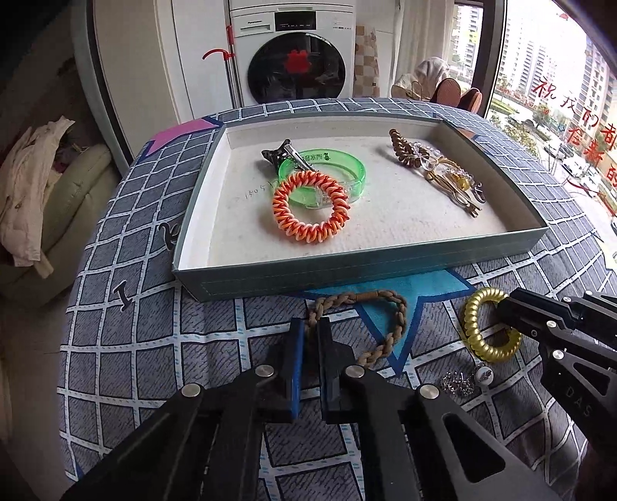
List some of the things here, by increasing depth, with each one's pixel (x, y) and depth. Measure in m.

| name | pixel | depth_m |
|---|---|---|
| orange spiral hair tie | [285, 221] | 0.157 |
| shallow white box | [231, 243] | 0.165 |
| green plastic bracelet | [349, 172] | 0.210 |

